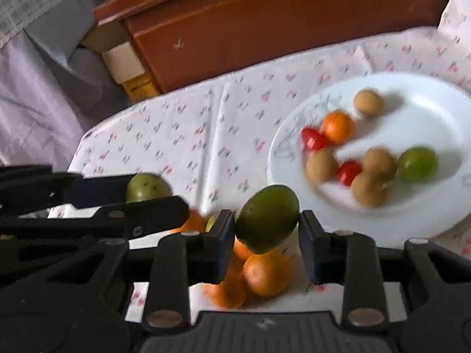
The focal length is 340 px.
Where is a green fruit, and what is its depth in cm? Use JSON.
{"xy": [268, 219], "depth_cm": 13.9}
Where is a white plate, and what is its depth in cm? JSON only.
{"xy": [428, 112], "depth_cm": 30.5}
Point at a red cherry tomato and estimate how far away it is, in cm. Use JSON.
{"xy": [349, 170], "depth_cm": 26.9}
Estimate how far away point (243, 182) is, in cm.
32.6
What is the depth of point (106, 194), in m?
0.188
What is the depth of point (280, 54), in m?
0.459
